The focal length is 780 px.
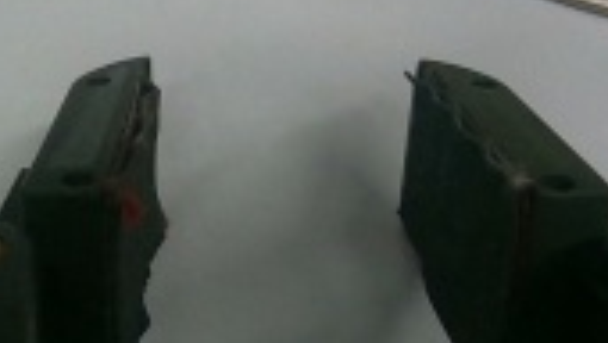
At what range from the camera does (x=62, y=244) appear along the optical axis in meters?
0.07

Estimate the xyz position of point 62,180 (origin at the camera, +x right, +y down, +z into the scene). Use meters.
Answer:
(-0.022, 0.001, 0.067)

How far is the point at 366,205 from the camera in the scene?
0.12m

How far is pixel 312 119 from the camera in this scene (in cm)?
12.1

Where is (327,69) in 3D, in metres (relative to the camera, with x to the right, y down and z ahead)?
(0.003, -0.016, 0.125)

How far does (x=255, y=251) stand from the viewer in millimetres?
111

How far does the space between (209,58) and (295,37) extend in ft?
0.05

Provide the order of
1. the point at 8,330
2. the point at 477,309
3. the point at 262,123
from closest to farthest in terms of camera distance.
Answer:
the point at 8,330 → the point at 477,309 → the point at 262,123

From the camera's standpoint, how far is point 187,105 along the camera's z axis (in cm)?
12.0

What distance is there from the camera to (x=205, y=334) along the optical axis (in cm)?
10.5

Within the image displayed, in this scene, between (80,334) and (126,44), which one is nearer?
(80,334)

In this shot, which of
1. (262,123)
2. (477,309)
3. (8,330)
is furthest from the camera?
(262,123)

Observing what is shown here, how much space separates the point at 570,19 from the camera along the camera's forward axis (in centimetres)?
13.4

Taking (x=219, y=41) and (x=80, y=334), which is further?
(x=219, y=41)

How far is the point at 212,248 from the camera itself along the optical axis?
0.361 feet

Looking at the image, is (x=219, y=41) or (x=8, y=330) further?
(x=219, y=41)

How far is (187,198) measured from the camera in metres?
0.11

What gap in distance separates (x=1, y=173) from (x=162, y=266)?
0.093 ft

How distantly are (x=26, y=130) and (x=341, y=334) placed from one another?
0.182 feet

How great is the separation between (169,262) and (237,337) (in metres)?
0.01

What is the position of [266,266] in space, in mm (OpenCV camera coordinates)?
(-6, 13, 110)
